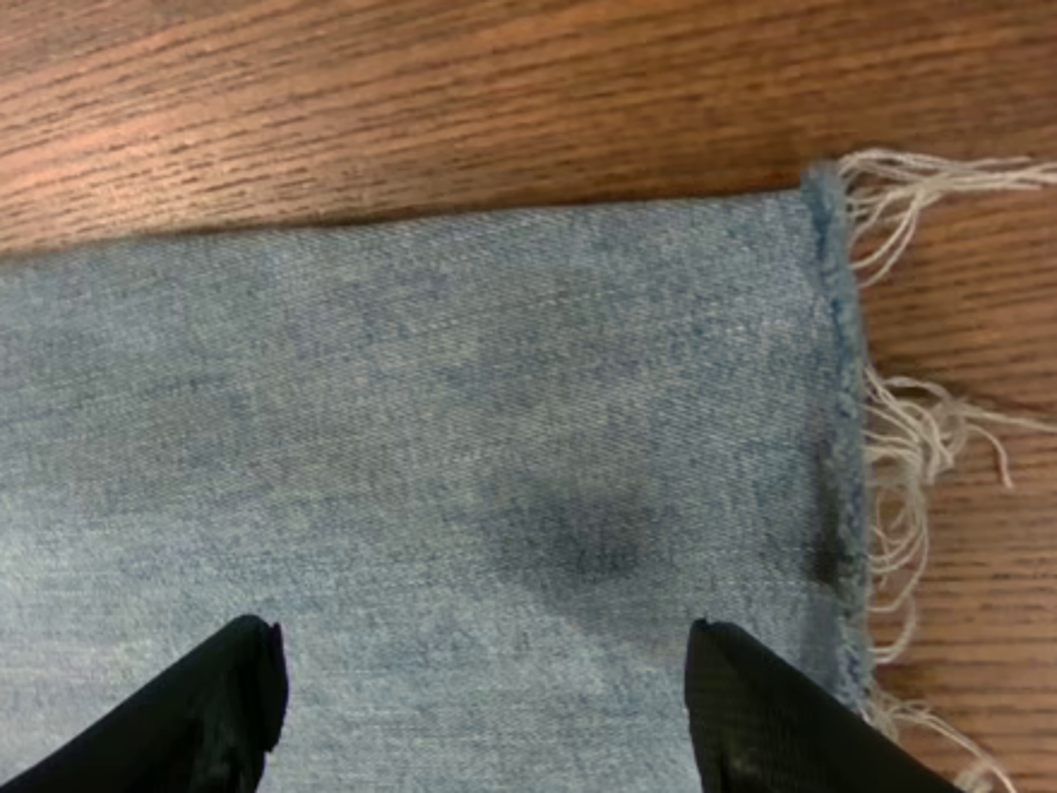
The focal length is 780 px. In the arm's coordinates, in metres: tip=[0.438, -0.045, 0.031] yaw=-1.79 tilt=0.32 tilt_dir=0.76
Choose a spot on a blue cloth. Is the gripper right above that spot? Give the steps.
Blue cloth: at (462, 440)
Spot straight below the gripper: (538, 539)
Gap right in the image ≈ -0.012 m
Gap up in the image ≈ 0.015 m
Image right, in the arm's axes = (cos(yaw), sin(yaw)) = (cos(-1.79), sin(-1.79)) = (-0.217, -0.976)
Image up, in the arm's axes = (-sin(yaw), cos(yaw)) = (0.976, -0.217)
Move = gap right × image right + gap up × image up = -0.012 × (-0.217, -0.976) + 0.015 × (0.976, -0.217) = (0.017, 0.008) m
Goal = tip + move = (0.438, -0.045) + (0.017, 0.008) = (0.455, -0.037) m
Length of the move = √(0.017² + 0.008²) = 0.019 m
Lined up (within 0.02 m)? 0.019 < 0.02, so yes
